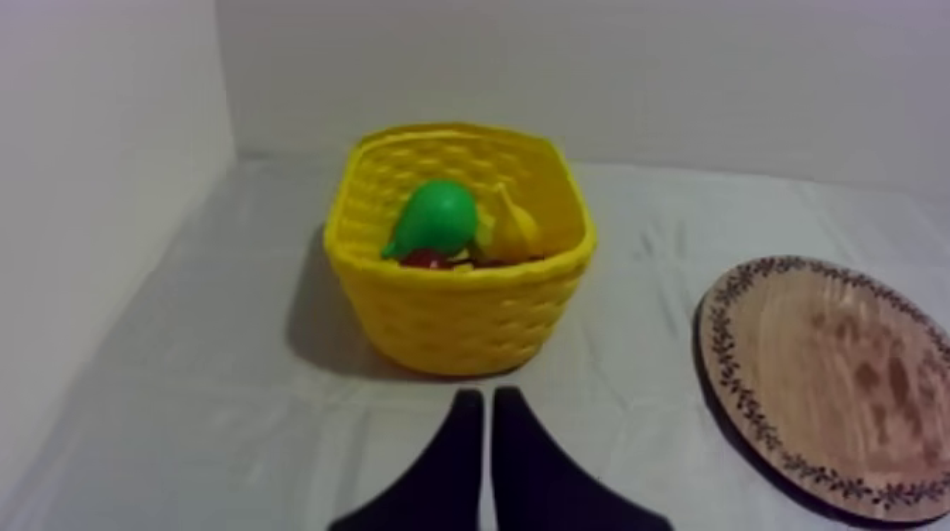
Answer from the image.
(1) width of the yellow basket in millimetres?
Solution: 185
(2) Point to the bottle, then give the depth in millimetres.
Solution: No bottle visible.
